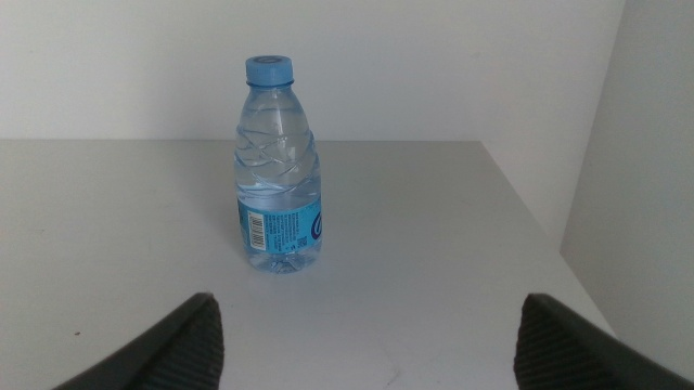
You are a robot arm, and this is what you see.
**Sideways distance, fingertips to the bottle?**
For the bottle: 2.3 in left.

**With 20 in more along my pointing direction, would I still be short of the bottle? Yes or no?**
no

